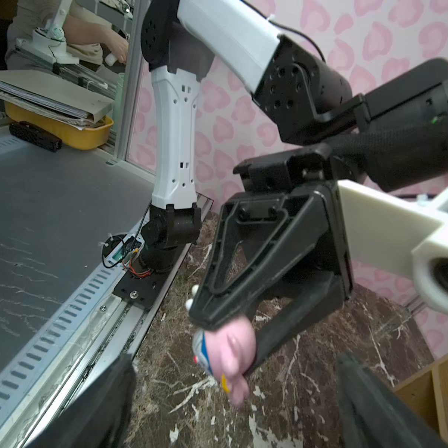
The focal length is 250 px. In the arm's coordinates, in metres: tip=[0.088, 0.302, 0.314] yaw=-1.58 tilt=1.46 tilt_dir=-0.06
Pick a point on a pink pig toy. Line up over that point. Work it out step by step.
Pink pig toy: at (224, 349)
Going straight down, the gripper lands at: (236, 368)
Error right in the image ~ -0.005 m
Error up in the image ~ 0.005 m
Image right, in the arm's axes = (cos(yaw), sin(yaw)) = (cos(-1.58), sin(-1.58)) = (-0.009, -1.000)
Image up, in the arm's axes = (-sin(yaw), cos(yaw)) = (1.000, -0.009)
Move = error right * image right + error up * image up = -0.005 * (-0.009, -1.000) + 0.005 * (1.000, -0.009) = (0.005, 0.005) m
New position = tip + move = (0.088, 0.302) + (0.005, 0.005) = (0.093, 0.307) m
Length of the move = sqrt(0.005**2 + 0.005**2) = 0.007 m
Lined up already (within 0.02 m)? 0.007 < 0.02, so yes
